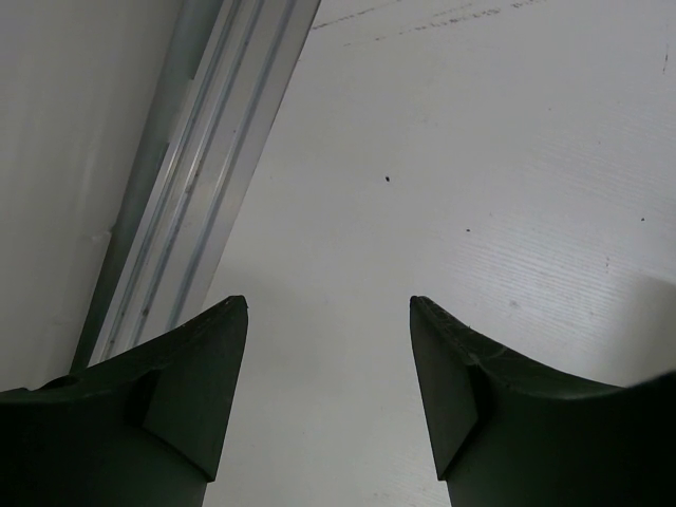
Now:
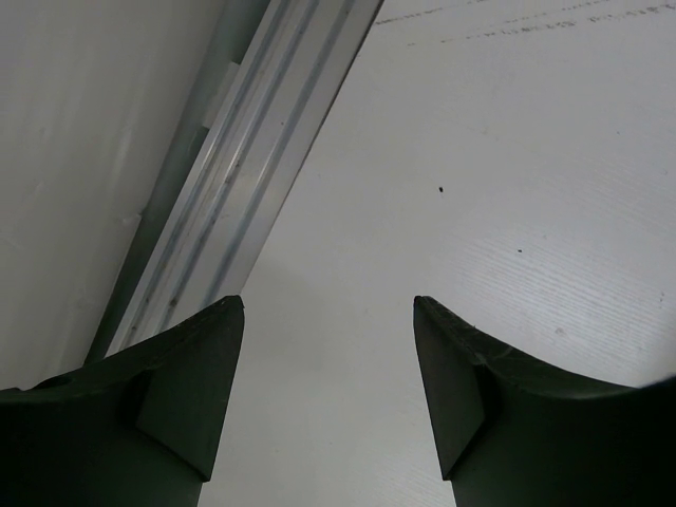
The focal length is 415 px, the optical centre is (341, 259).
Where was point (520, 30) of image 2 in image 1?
[448, 21]
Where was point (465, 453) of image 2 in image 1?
on the gripper
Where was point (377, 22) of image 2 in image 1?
[314, 27]
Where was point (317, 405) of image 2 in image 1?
[288, 397]
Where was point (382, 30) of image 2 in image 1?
[320, 33]
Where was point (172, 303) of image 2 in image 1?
[144, 314]
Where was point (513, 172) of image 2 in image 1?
[455, 156]
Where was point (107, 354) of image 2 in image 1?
[88, 366]
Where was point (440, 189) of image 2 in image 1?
[387, 179]
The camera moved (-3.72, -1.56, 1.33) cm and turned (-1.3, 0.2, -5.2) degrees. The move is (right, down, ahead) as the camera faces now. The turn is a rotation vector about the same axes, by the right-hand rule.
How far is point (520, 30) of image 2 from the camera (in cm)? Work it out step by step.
In image 1: (448, 21)
Lens distortion: small
Corrected for the turn = (448, 21) rotated by (1.3, -0.2, 5.2) degrees = (470, 19)
Shift in x = 470 − 520 = -50 px
Pixels from centre = 470 − 341 = 129 px
Depth = (focal length × move right − pixels from centre × move ahead) / shift = (415 × (-3.72) − 129 × 1.33) / (-50) = (-1543.8 − 171.57) / (-50) = -1715.37 / (-50) = 34.3 cm
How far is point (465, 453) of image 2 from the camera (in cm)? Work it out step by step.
In image 1: it moves with the camera, so can't triangulate
Depth by eye ≈ 8.8 cm
